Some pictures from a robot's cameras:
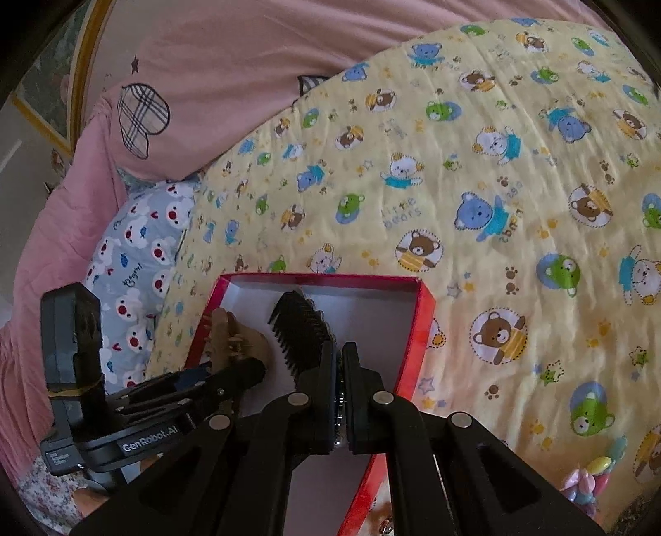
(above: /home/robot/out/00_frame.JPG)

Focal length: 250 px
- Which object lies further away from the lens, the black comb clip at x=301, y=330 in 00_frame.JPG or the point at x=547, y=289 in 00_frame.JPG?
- The black comb clip at x=301, y=330 in 00_frame.JPG
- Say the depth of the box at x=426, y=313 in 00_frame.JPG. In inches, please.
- 4.4 inches
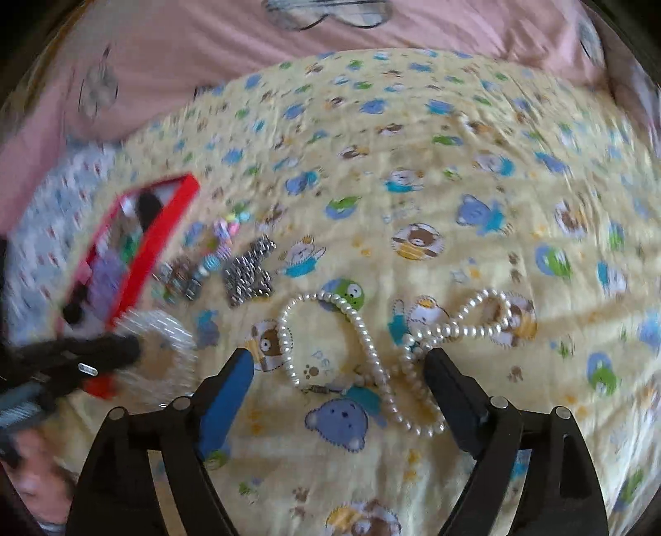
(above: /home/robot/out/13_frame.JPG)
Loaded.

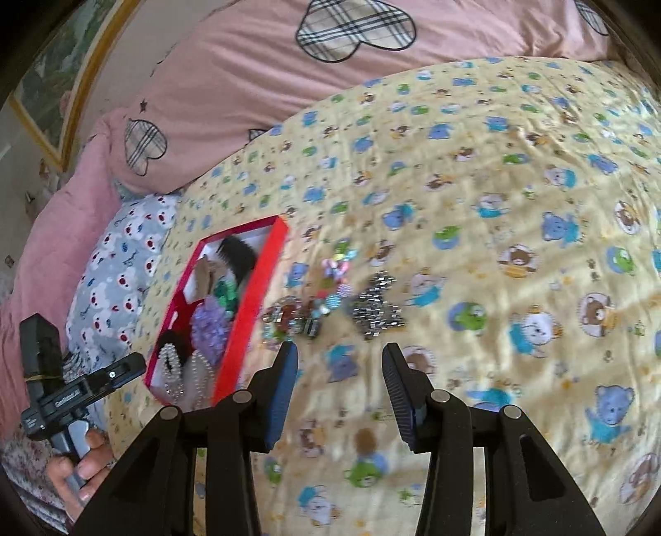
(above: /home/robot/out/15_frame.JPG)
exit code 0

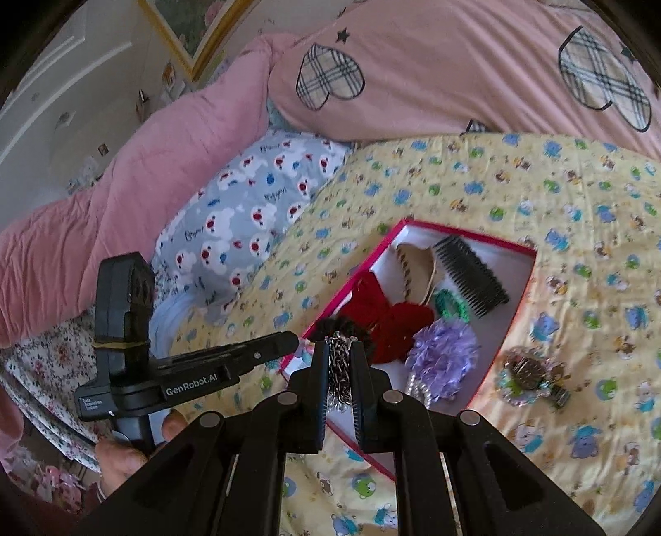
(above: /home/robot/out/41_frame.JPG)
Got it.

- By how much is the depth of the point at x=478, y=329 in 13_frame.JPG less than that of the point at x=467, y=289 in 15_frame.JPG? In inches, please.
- 2.0 inches
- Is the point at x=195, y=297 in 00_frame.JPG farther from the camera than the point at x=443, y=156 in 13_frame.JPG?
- Yep
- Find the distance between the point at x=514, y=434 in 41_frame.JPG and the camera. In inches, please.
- 6.2 inches
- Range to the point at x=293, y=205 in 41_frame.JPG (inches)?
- 22.9 inches
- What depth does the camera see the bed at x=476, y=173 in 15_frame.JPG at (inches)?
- 8.1 inches
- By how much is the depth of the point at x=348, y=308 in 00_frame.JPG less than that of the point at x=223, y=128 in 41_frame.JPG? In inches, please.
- 16.5 inches
